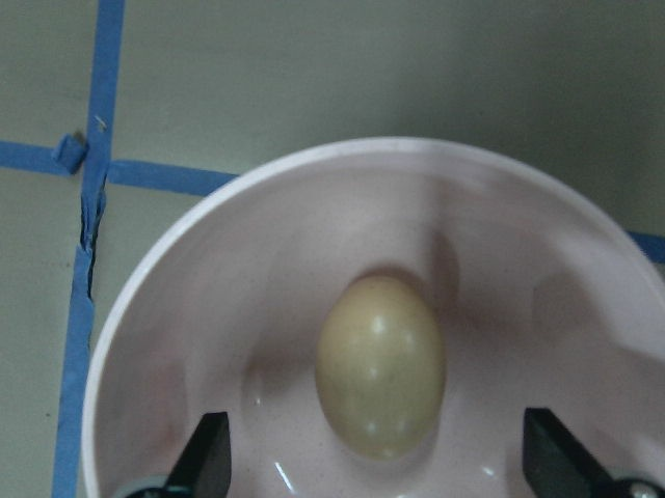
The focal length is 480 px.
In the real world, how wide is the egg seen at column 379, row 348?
It measures about 4.2 cm.
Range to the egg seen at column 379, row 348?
14.8 cm, roughly.
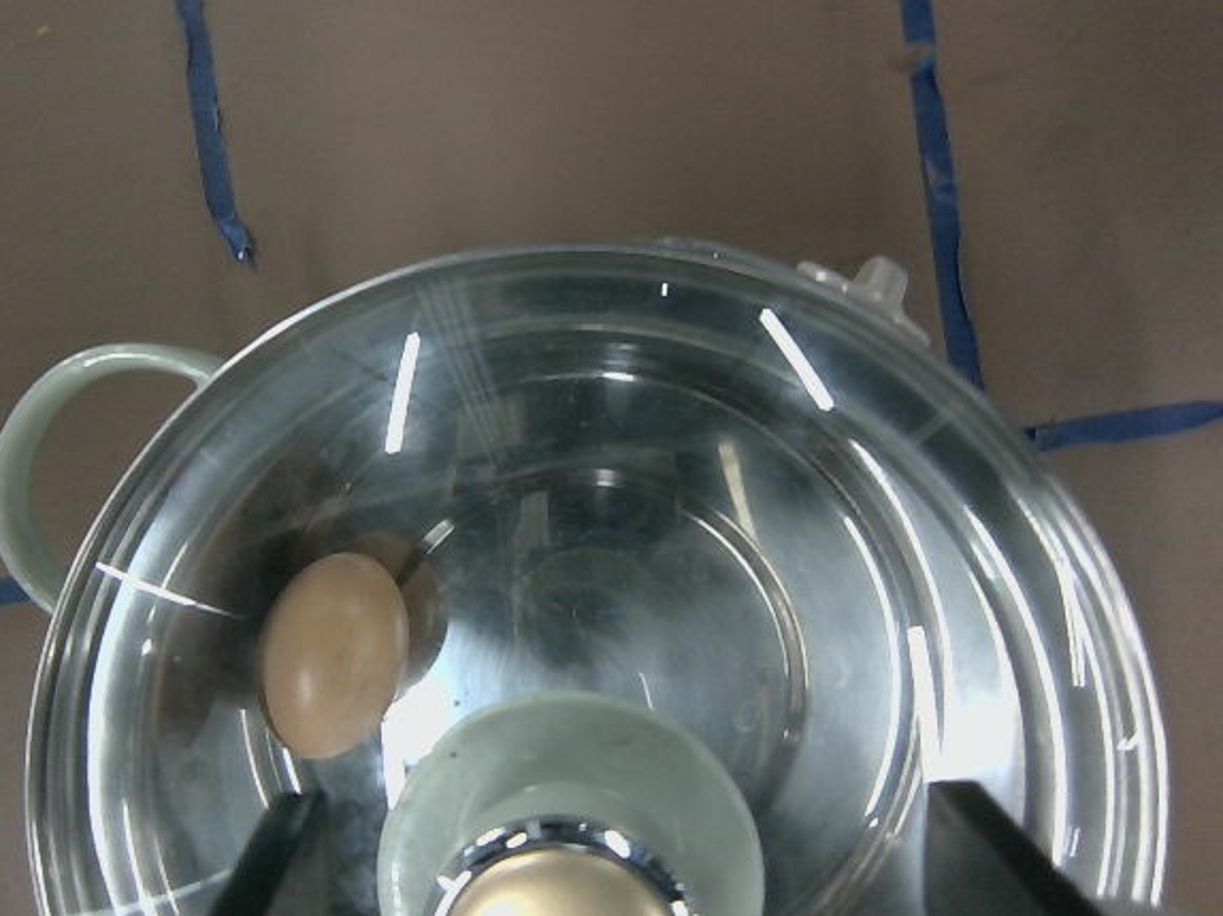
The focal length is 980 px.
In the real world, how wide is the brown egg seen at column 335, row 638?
It measures about 4.1 cm.
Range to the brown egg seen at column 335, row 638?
27.6 cm, roughly.
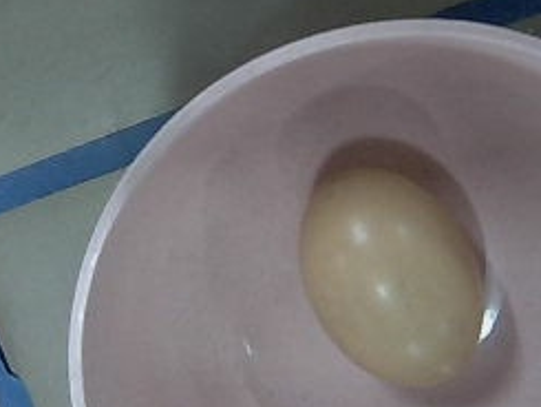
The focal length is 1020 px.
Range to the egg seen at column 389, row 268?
24.7 cm, roughly.
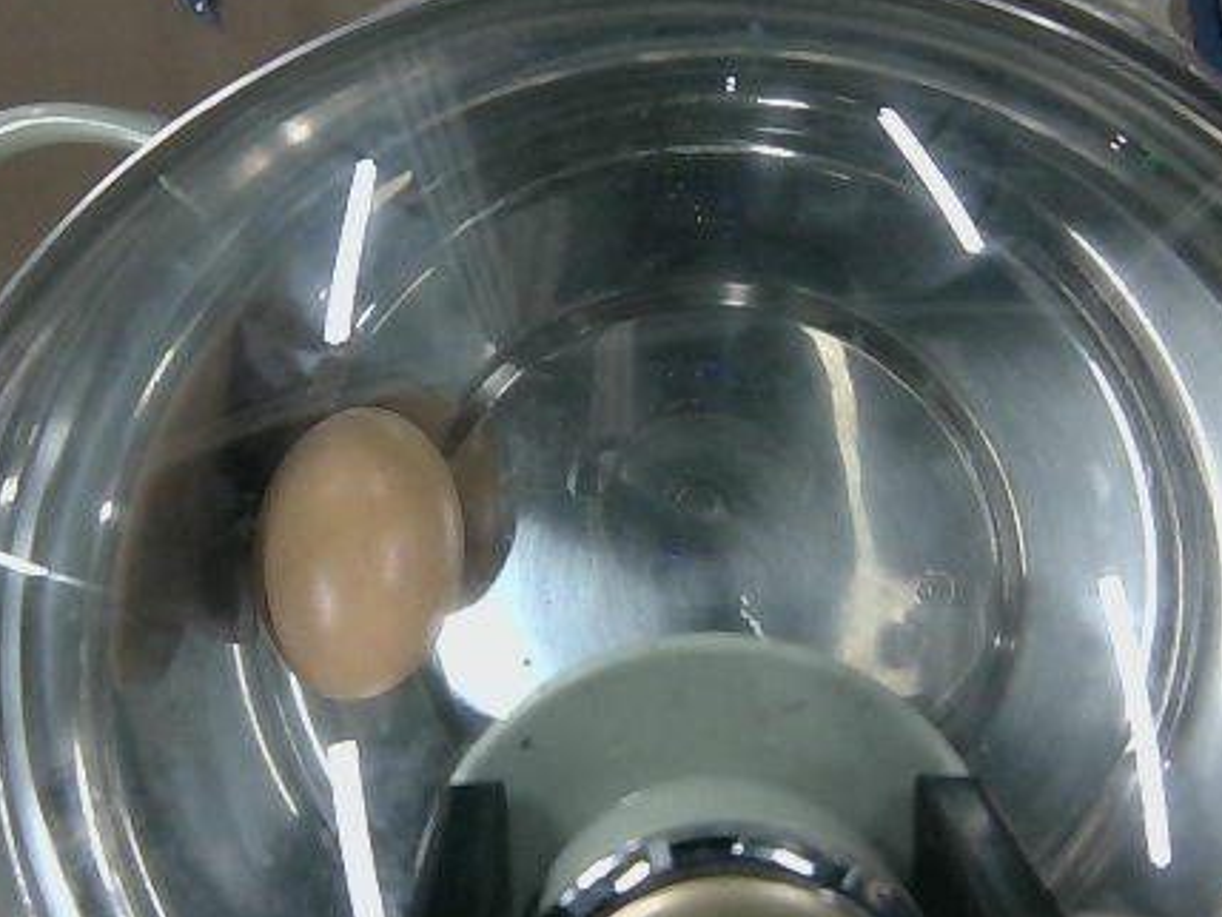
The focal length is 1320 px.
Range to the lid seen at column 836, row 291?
27.6 cm, roughly.
